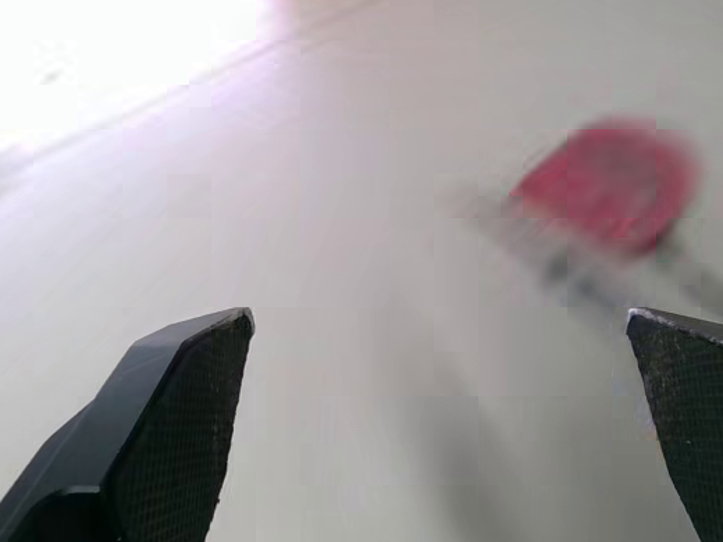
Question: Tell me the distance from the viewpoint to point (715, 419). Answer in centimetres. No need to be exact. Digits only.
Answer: 7

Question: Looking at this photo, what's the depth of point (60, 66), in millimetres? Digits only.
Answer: 411

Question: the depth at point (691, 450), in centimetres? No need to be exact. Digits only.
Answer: 8

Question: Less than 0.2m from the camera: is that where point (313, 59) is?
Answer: no

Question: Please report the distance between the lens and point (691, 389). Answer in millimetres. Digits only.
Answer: 79

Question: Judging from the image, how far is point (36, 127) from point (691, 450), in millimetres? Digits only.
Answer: 413

